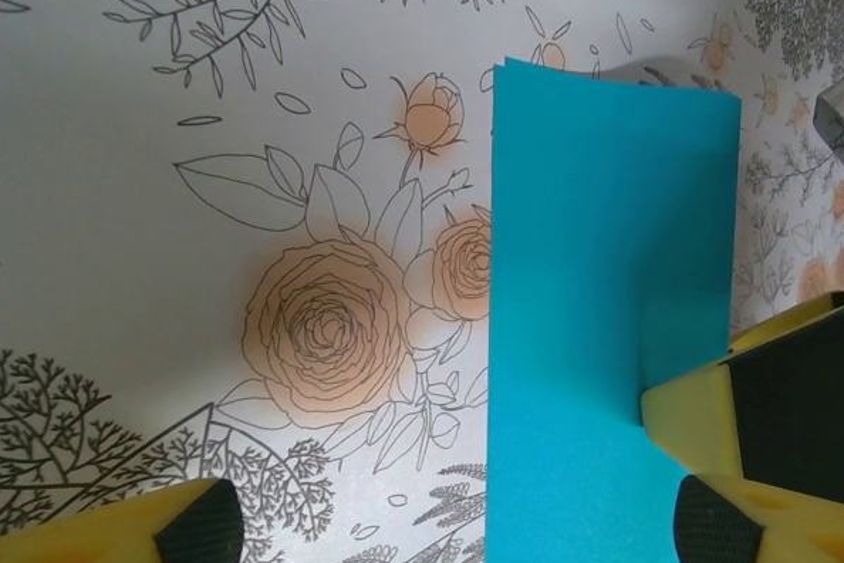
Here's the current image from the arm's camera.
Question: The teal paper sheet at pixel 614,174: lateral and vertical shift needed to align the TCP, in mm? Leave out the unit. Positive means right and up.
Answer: +49, +33

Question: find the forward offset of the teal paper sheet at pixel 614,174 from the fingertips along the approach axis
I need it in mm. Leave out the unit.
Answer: 99

